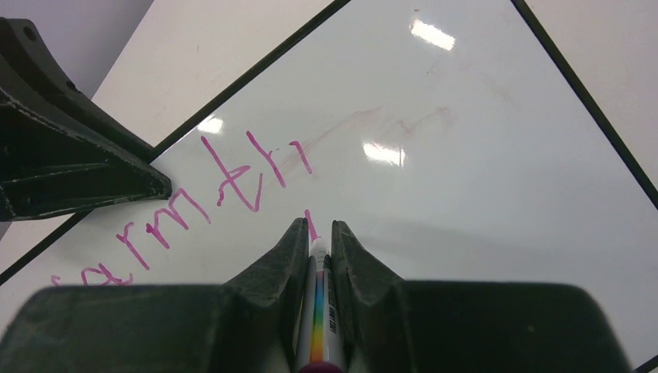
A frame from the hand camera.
Q1. Please identify which of the point at (349, 104) and the white marker at (320, 311) is nearest the camera. Return JSON.
A1. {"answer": "white marker at (320, 311)"}

Q2. Give me the range from the camera to the point at (423, 139). Give it in m. Return JSON.
A2. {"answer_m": 0.198}

Q3. please estimate depth for the point at (528, 100)
Give it in m. Return JSON.
A3. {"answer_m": 0.192}

Q4. What depth does the camera see the point at (465, 270) at? Give it in m. Return JSON.
A4. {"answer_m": 0.204}

Q5. In the actual world, the white marker at (320, 311) is how far from the point at (528, 100)? Give it in m. Return JSON.
A5. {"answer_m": 0.179}

Q6. What's the camera's distance to the point at (117, 164)? Give it in m. Return JSON.
A6. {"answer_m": 0.191}

Q7. What distance is there between the point at (423, 139) and the point at (88, 279)? Give it in m. Return JSON.
A7. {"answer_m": 0.230}

